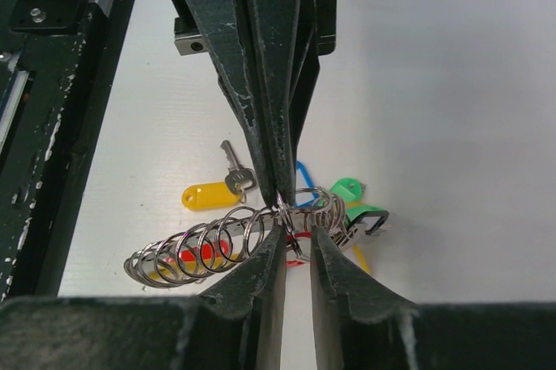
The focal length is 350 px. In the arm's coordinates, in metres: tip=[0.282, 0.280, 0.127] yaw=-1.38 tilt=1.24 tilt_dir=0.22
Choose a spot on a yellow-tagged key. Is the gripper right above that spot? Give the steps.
Yellow-tagged key: at (209, 195)
Where the gripper would land: (313, 271)
Offset right in the image ≈ -0.083 m
Offset up in the image ≈ 0.062 m
Image right, in the arm's axes = (cos(yaw), sin(yaw)) = (cos(-1.38), sin(-1.38)) = (0.190, -0.982)
Image up, in the arm's axes = (-sin(yaw), cos(yaw)) = (0.982, 0.190)
Move = offset right × image right + offset up × image up = -0.083 × (0.190, -0.982) + 0.062 × (0.982, 0.190) = (0.045, 0.093) m
Goal = tip + move = (0.282, 0.280) + (0.045, 0.093) = (0.327, 0.373) m
Distance to move = √(0.045² + 0.093²) = 0.103 m
Lined up (within 0.02 m)? 0.103 ≥ 0.02, so no
